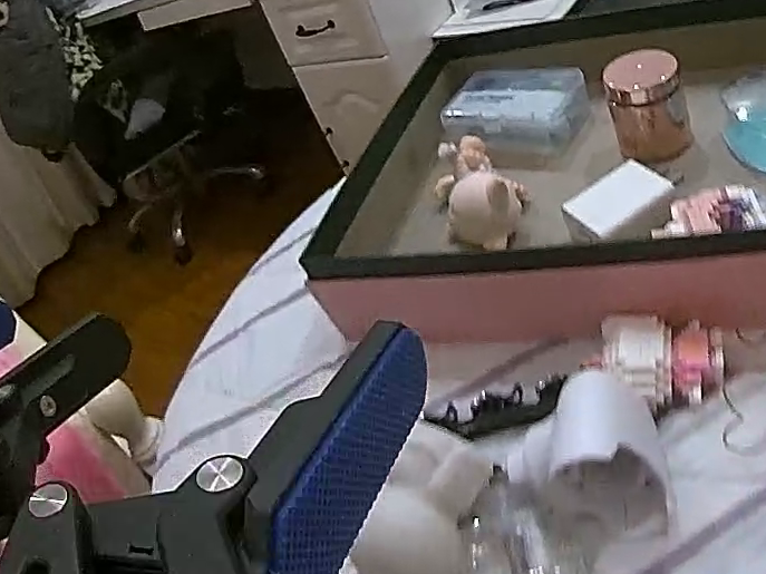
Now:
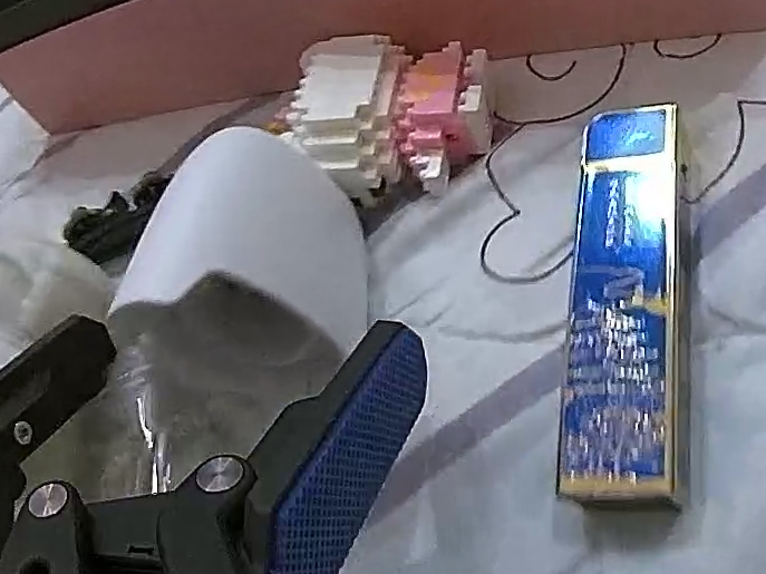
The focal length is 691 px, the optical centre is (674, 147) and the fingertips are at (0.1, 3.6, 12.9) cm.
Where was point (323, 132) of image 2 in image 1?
[635, 373]
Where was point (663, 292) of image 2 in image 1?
out of view
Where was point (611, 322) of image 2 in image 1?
out of view
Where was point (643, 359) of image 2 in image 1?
out of view
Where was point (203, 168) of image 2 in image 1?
[588, 392]
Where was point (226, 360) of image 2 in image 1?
[588, 493]
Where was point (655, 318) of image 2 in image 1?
out of view
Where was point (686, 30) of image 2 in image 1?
out of view
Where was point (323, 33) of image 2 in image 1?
[613, 312]
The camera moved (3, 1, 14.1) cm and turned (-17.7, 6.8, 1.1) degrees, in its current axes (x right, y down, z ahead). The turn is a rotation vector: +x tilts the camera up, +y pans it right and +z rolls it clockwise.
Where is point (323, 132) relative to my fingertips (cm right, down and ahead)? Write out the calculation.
Match in image 1: (635, 373)
Lens distortion: too large to triangulate
Depth by eye: about 14.0 cm
Right of the camera: about -7.8 cm
Down from the camera: about -0.3 cm
From the fingertips = (right, down, depth) - fingertips = (-7.8, -0.3, 14.0) - (0.1, 3.6, 12.9) = (-7.9, -3.9, 1.1) cm
Between the fingers? no
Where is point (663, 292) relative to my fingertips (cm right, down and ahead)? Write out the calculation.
Match in image 1: out of view, so can't triangulate
Depth by eye: about 11.8 cm
Right of the camera = (x - centre x) * depth / focal length = (663 - 674) * 11.8 / 691 = -0.2 cm
Down from the camera = (y - centre y) * depth / focal length = (292 - 147) * 11.8 / 691 = 2.5 cm
From the fingertips = (right, down, depth) - fingertips = (-0.2, 2.5, 11.8) - (0.1, 3.6, 12.9) = (-0.3, -1.1, -1.1) cm
Between the fingers? maybe
